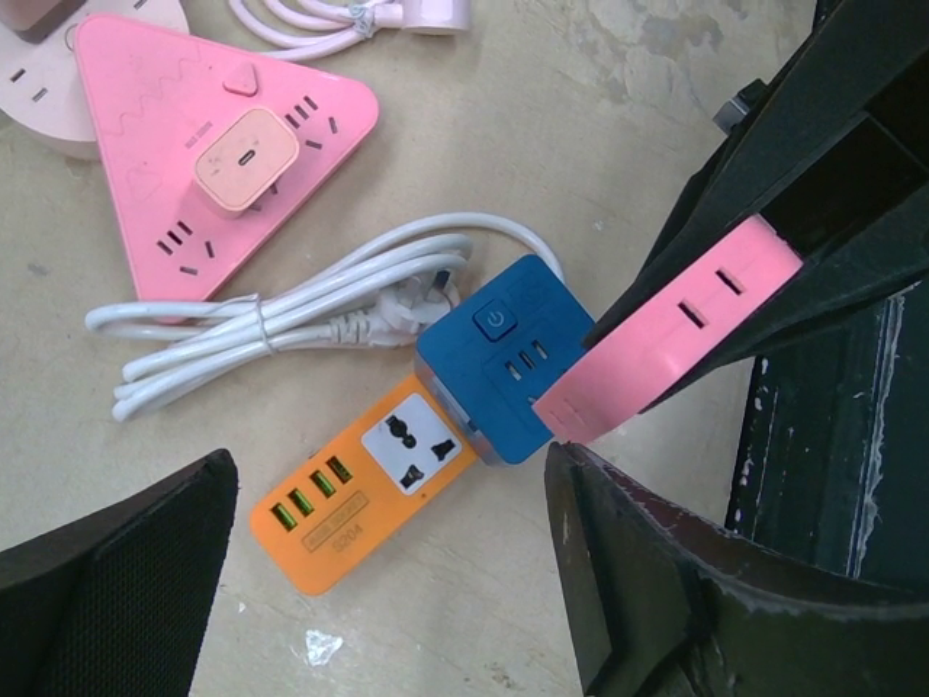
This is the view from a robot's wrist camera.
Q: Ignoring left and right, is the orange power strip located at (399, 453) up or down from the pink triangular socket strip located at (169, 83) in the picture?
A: down
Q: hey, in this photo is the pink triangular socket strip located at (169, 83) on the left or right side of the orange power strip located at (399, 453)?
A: left
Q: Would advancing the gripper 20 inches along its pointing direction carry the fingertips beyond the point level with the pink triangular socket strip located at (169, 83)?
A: yes
